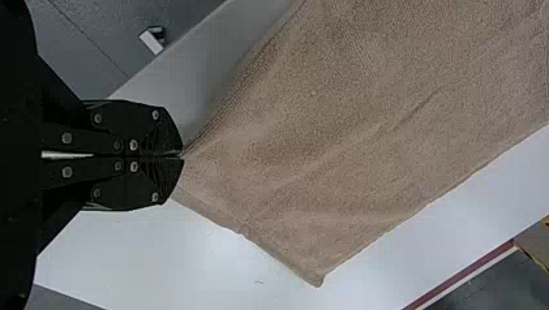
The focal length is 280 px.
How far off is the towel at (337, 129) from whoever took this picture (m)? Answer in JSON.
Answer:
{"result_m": 0.276}
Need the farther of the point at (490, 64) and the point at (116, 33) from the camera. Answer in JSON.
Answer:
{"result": "point at (116, 33)"}
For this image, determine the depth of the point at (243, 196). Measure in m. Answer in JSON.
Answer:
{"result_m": 0.290}
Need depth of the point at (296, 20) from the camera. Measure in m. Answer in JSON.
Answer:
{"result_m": 0.223}
